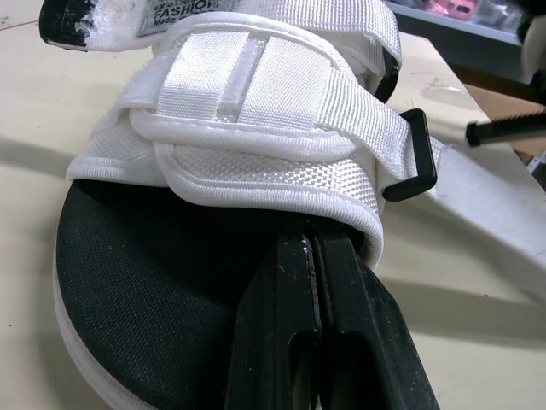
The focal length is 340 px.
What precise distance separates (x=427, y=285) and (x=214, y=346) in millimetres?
84

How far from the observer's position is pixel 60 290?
8.4 cm

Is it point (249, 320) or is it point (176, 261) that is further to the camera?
point (176, 261)

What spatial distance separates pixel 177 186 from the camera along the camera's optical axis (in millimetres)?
84

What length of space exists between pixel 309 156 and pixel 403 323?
42 mm

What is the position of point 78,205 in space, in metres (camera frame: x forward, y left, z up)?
(0.102, 0.060, 0.000)

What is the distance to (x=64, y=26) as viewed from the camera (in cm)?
11.0

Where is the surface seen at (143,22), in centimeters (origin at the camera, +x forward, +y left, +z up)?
(11.1, 4.4, 6.1)

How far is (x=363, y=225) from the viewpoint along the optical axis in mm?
82

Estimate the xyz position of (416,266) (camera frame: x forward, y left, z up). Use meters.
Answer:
(0.130, -0.055, -0.024)

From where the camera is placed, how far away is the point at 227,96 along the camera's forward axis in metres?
0.09

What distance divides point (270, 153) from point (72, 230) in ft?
0.20

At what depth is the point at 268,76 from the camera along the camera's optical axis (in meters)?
0.09

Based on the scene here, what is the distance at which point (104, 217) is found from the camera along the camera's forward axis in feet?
0.33

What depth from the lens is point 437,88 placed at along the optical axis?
13.17 inches

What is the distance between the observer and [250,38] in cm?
9.6

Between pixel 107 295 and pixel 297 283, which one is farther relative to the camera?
pixel 107 295

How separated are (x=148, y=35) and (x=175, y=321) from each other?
0.09m

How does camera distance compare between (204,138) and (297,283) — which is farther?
(204,138)

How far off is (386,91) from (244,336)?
0.304 feet
